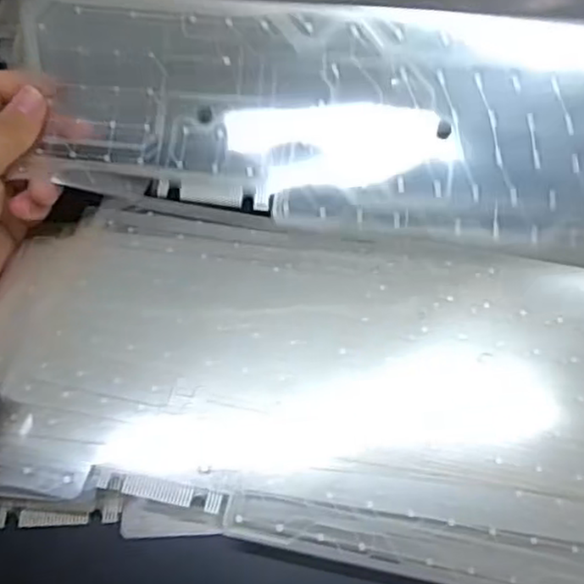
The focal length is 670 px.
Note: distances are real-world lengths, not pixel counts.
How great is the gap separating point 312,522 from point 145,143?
211 millimetres

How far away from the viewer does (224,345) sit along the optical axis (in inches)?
13.74

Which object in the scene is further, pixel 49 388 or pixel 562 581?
pixel 49 388

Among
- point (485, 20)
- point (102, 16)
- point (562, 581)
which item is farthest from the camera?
point (102, 16)

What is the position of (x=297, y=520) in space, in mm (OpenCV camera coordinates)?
(4, 102, 311)

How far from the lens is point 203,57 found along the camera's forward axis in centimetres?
35.9

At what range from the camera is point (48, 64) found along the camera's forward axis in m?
0.377

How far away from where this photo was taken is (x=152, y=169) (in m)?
0.364

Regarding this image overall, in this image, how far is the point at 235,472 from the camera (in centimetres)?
32.2

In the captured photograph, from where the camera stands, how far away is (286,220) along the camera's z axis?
34.6 centimetres

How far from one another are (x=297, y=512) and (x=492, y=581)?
91 millimetres

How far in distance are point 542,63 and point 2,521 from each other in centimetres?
34.4

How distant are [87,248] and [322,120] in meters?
0.146

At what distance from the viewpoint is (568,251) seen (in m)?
0.316

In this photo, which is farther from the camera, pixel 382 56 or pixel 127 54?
pixel 127 54

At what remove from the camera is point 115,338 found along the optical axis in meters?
0.357

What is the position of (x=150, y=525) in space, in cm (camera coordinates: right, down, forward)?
(-6.5, 11.1, 34.0)

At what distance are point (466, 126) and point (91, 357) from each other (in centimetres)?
22.0

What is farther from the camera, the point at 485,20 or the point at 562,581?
the point at 485,20

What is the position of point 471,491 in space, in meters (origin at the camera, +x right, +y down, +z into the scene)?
(0.084, 0.091, 0.306)

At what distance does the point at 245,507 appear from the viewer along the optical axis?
31.6 cm

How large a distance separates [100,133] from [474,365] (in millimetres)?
232

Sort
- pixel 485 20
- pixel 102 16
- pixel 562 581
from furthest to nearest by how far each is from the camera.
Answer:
pixel 102 16 > pixel 485 20 > pixel 562 581
